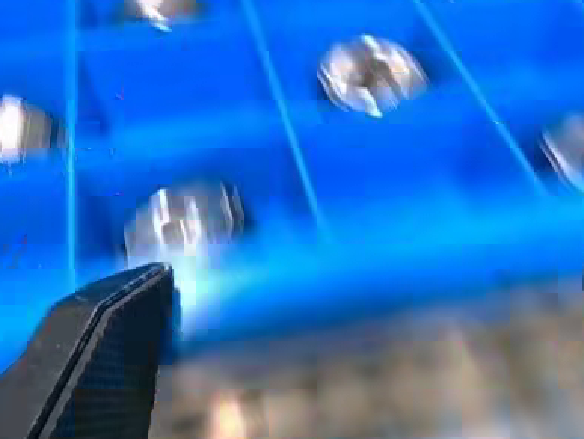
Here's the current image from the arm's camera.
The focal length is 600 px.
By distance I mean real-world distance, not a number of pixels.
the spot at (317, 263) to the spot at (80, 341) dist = 0.04 m
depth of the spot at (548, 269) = 0.12 m
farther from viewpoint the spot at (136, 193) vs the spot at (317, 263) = The spot at (136, 193)
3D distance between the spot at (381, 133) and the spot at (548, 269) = 0.05 m
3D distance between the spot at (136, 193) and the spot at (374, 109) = 0.07 m
